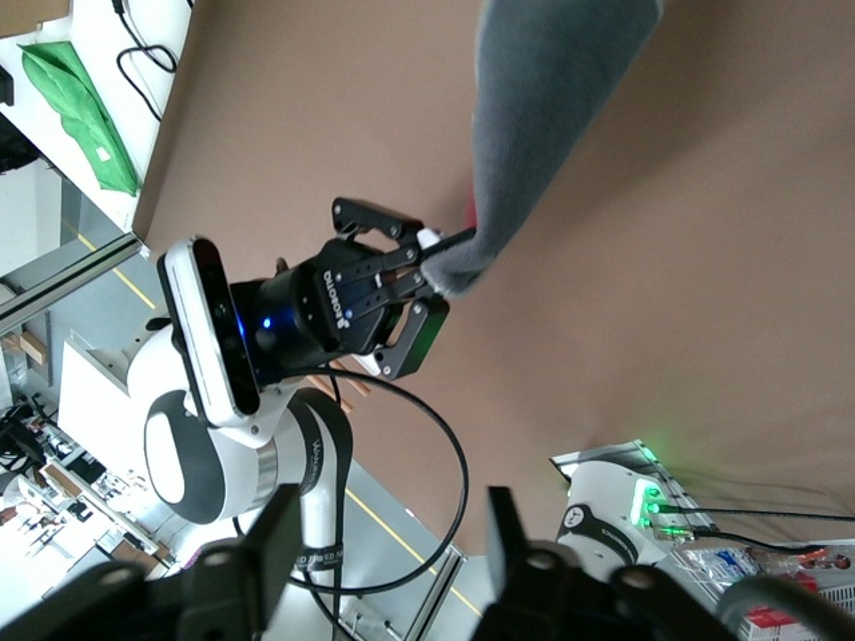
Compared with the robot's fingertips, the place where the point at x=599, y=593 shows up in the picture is lower.
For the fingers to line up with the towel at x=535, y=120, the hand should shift 7.2 cm right.
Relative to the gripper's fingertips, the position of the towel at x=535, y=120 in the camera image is higher.
